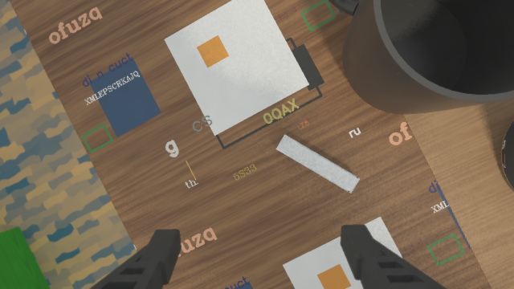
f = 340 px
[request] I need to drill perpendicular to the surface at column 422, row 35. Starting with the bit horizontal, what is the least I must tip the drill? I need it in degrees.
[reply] 90
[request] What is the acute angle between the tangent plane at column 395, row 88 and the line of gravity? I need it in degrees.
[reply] 1
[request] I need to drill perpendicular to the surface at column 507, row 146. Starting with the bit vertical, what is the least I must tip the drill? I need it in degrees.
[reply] 90
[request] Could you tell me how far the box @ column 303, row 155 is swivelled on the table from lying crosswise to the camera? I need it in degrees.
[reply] 31
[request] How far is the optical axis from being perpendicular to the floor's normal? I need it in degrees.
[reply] 85
